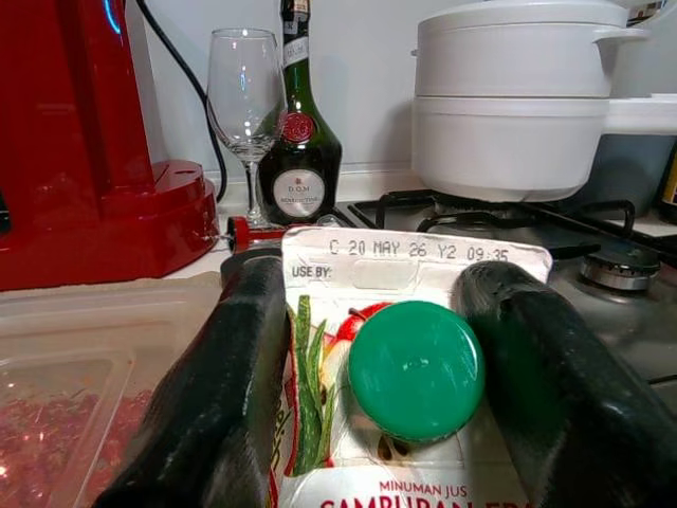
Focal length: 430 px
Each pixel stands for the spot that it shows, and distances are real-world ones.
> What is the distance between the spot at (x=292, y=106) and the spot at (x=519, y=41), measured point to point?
about 226mm
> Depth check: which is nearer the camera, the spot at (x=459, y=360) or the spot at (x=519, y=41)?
the spot at (x=459, y=360)
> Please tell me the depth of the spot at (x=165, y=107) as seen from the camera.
about 501mm
